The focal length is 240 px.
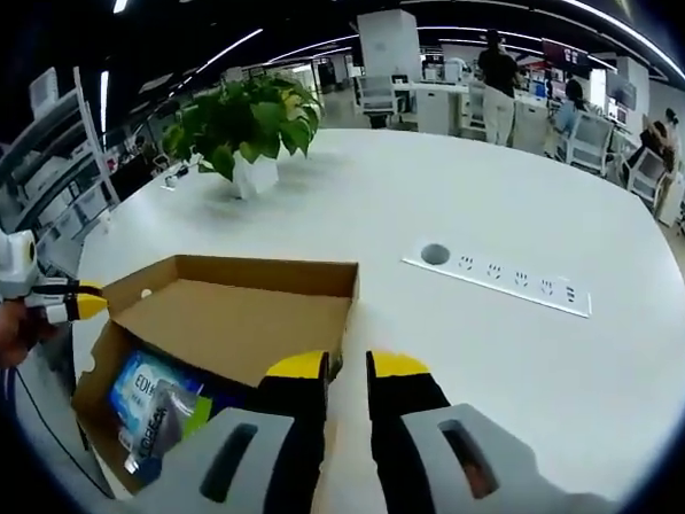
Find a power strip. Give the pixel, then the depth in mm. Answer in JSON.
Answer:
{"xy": [507, 279], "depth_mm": 261}

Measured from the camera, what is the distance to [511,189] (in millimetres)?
405

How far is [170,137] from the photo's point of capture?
0.41m

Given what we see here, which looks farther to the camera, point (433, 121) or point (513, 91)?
point (433, 121)

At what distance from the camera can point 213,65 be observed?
392.9 cm

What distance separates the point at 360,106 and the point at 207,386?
3.27m

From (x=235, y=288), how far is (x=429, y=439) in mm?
306

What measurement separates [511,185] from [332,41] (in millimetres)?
5890

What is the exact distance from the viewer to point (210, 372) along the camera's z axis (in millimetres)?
148

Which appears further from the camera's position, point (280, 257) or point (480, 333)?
point (280, 257)

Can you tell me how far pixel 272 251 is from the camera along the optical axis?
0.38m

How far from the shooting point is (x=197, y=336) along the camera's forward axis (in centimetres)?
19.5

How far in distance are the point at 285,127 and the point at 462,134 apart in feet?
9.34

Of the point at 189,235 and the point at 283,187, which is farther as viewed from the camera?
the point at 283,187

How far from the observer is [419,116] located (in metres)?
2.43

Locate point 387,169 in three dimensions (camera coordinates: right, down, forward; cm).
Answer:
(10.5, -20.7, 53.7)

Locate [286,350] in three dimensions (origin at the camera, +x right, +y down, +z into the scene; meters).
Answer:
(-0.046, 0.077, 0.184)

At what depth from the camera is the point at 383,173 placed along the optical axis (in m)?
0.52
